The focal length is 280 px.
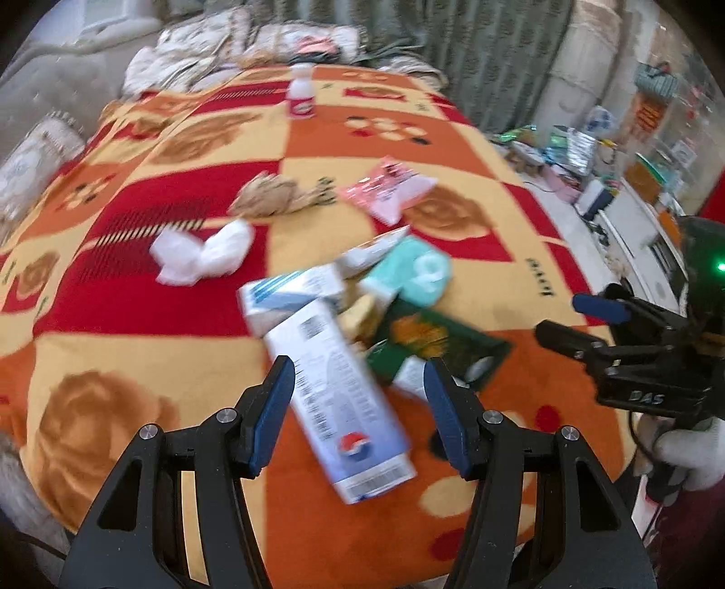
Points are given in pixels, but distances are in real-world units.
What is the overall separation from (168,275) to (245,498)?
0.179 meters

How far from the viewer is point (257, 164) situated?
1.044 ft

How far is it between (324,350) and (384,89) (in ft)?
2.429

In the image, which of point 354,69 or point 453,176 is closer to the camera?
point 453,176

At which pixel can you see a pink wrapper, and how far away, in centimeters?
(390, 190), 26.5 centimeters

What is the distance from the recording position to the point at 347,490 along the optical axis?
0.132 metres

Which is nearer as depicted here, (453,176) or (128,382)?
(128,382)

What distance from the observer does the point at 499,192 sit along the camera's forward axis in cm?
36.3

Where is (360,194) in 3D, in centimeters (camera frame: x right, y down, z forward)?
(0.1, -10.8, 28.4)

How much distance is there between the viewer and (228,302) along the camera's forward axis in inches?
8.10

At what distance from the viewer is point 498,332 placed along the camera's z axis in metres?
0.224

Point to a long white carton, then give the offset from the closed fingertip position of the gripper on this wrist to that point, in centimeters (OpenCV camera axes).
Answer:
(340, 399), offset (-1.0, 2.4, 2.1)

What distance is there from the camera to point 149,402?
14.9 cm

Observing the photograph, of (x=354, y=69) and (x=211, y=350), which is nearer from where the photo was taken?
(x=211, y=350)

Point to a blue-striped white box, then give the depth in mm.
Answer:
(290,295), 185 mm

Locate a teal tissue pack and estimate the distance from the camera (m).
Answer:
(417, 272), 0.216 m

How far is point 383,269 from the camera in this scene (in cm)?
21.2

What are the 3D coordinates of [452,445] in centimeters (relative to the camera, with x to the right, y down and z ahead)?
(2.9, 4.7, 7.5)

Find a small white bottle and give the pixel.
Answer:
(302, 98)

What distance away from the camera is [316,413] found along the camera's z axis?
0.151 m

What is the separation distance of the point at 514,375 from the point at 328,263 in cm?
18.8

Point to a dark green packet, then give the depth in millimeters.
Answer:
(435, 345), 181 millimeters

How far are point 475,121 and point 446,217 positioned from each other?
7.229 ft
